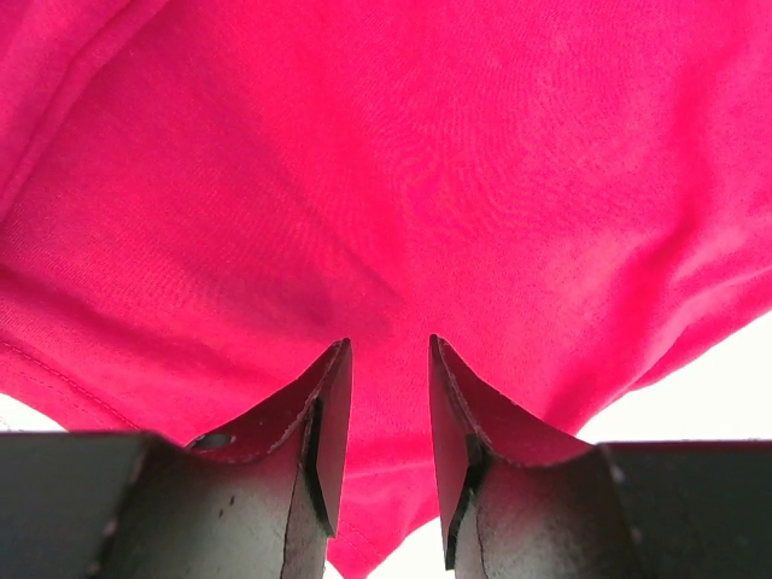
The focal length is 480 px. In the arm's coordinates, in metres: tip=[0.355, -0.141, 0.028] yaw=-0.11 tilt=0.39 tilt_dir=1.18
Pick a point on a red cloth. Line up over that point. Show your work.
Red cloth: at (245, 183)
Going straight down, the gripper lands at: (383, 325)
Error right in the image ≈ -0.038 m
Error up in the image ≈ 0.051 m
Image right, in the arm's axes = (cos(yaw), sin(yaw)) = (cos(-0.11), sin(-0.11)) = (0.994, -0.110)
Image up, in the arm's axes = (-sin(yaw), cos(yaw)) = (0.110, 0.994)
Move = error right × image right + error up × image up = -0.038 × (0.994, -0.110) + 0.051 × (0.110, 0.994) = (-0.032, 0.055) m
New position = tip + move = (0.355, -0.141) + (-0.032, 0.055) = (0.323, -0.086) m
Length of the move = √((-0.032)² + 0.055²) = 0.064 m
Lined up before the move (within 0.02 m)? 0.064 ≥ 0.02, so no
